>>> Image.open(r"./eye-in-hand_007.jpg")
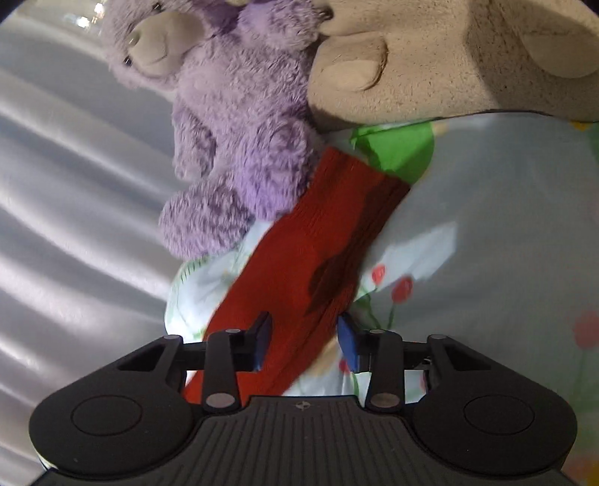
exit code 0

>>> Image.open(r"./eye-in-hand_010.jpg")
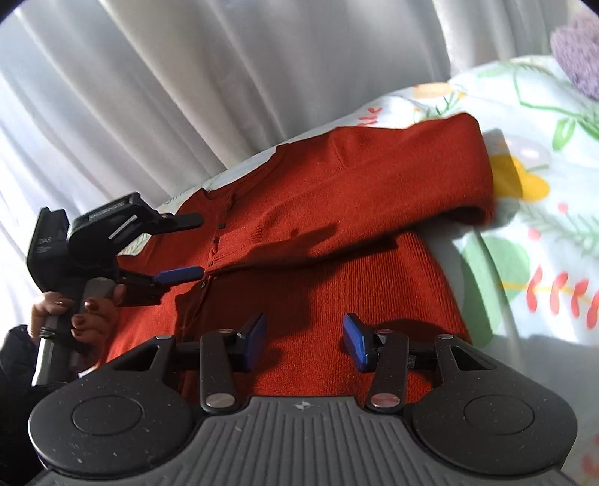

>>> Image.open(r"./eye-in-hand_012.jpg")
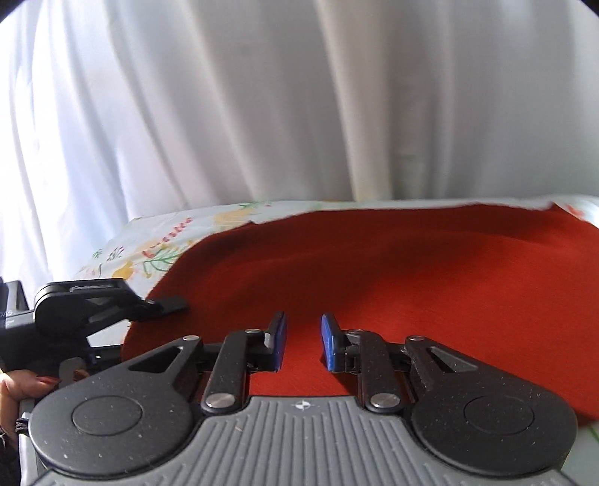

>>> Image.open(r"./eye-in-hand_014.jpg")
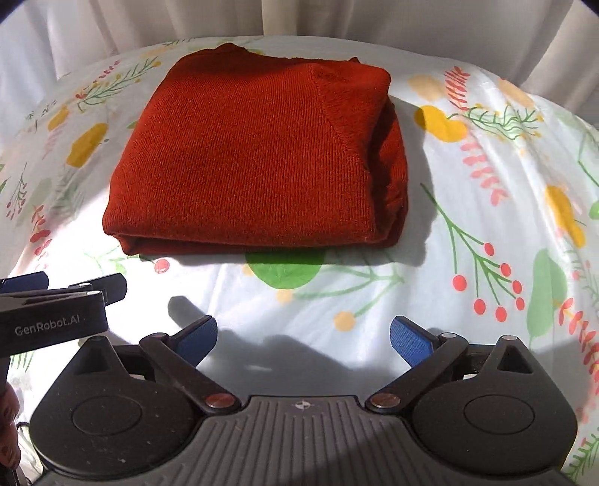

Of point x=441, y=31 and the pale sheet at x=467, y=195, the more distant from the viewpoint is point x=441, y=31.
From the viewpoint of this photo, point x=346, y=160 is 6.9 inches away.
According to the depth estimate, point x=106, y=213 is 6.7 inches from the camera.
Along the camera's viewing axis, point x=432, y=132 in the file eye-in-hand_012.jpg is 13.6 inches out.
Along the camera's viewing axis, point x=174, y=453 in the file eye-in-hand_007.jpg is 1.5 inches out.
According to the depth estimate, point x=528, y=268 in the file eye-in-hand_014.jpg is 7.7 inches from the camera.
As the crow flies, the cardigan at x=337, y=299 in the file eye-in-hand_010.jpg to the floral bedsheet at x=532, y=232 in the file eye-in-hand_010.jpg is 5.5 inches.
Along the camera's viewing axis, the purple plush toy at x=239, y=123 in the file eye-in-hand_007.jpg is 9.1 inches out.
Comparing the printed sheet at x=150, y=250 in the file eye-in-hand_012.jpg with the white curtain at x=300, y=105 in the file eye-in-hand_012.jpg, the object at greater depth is the printed sheet.
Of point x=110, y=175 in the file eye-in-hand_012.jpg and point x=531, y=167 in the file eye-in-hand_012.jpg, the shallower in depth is point x=531, y=167 in the file eye-in-hand_012.jpg.
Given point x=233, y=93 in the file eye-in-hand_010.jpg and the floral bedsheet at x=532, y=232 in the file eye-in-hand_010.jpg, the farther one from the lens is point x=233, y=93 in the file eye-in-hand_010.jpg.
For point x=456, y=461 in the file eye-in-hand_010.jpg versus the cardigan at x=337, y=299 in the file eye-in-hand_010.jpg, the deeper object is the cardigan at x=337, y=299 in the file eye-in-hand_010.jpg.
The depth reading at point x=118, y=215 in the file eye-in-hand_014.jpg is 6.6 inches.
